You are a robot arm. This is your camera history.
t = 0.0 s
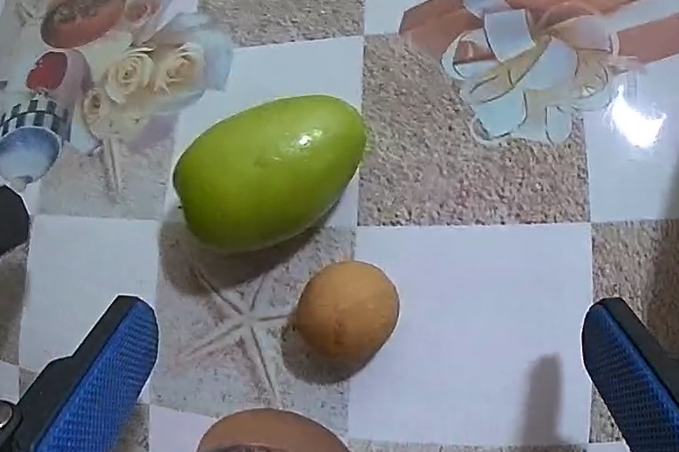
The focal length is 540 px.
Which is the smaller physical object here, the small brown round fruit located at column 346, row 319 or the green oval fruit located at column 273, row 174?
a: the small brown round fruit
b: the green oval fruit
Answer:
a
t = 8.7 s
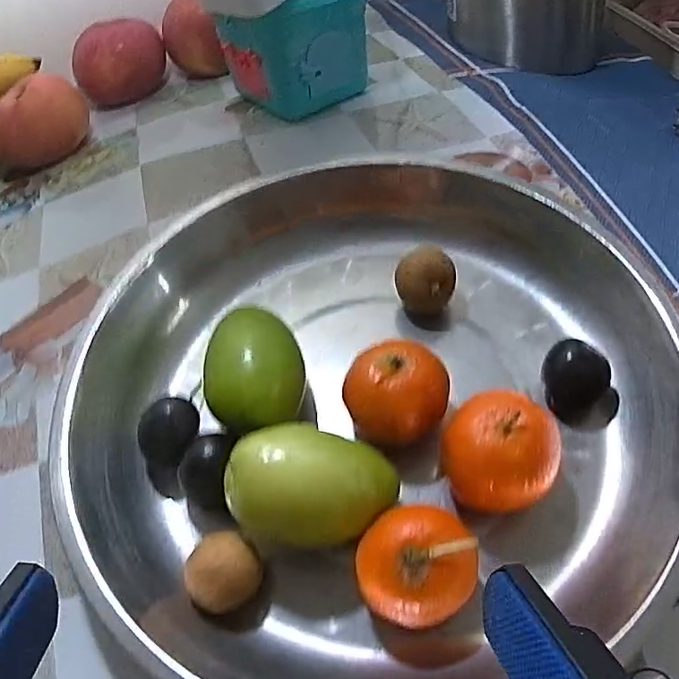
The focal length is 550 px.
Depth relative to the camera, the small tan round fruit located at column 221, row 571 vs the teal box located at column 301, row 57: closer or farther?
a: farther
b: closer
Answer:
b
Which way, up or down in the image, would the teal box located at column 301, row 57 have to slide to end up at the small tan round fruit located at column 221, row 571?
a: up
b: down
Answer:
b
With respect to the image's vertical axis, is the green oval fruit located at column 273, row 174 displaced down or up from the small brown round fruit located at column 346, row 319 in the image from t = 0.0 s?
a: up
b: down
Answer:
a
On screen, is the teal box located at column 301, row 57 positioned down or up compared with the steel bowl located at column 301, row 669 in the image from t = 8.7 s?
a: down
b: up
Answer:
b
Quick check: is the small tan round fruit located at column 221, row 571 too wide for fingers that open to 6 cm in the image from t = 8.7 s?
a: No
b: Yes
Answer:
a
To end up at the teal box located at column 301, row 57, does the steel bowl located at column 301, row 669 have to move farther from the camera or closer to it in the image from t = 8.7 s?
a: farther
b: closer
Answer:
a
